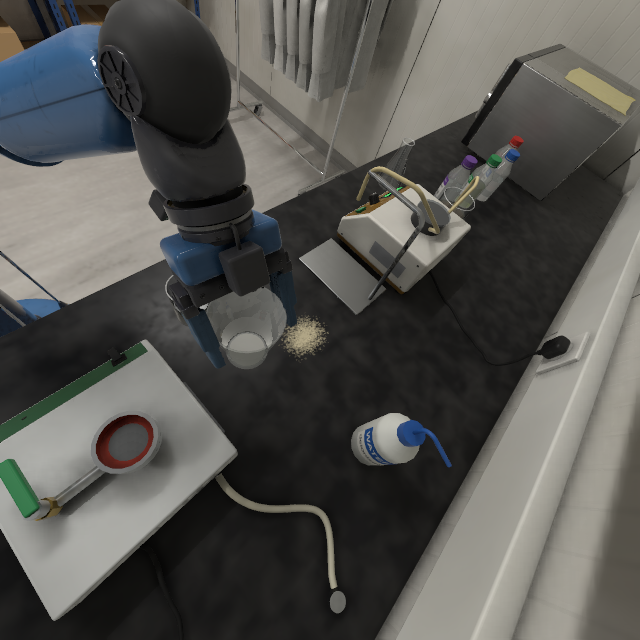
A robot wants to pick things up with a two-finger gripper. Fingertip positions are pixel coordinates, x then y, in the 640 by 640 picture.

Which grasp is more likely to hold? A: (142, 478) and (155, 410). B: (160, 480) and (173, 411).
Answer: A

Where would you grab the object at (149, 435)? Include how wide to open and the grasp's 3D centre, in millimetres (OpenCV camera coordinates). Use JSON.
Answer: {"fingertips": [[116, 480], [154, 410]], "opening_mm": 90, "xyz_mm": [-247, 166, 390]}

